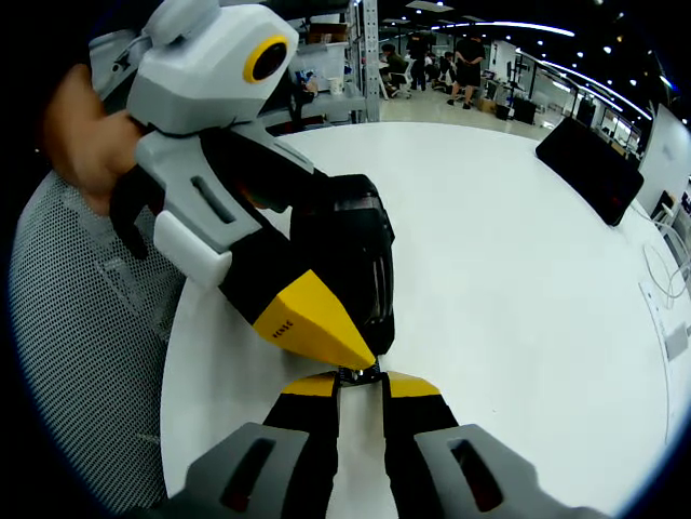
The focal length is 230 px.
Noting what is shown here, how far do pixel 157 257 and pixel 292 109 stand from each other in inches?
32.19

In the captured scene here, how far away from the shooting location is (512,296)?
15.1 centimetres

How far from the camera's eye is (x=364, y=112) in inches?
30.35

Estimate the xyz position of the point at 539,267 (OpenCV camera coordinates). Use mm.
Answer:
(174, 2, 165)

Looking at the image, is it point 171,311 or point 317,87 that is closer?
point 171,311

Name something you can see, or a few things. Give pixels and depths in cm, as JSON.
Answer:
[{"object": "tape measure", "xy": [351, 260], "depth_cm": 8.9}]

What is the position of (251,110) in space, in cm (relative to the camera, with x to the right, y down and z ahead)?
(-6.2, -9.2, 10.4)

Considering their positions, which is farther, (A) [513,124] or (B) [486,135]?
(A) [513,124]

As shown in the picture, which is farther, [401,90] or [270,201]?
[401,90]

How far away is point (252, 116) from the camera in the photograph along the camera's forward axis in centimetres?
11.2

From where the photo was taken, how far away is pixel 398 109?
9.041ft

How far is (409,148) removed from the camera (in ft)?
1.016

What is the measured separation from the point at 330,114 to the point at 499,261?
2.878 ft

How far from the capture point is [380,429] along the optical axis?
0.106 meters

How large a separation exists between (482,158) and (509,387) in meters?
0.327

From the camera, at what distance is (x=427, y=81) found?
12.191 ft

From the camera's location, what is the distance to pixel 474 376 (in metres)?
0.119

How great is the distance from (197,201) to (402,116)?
3206mm
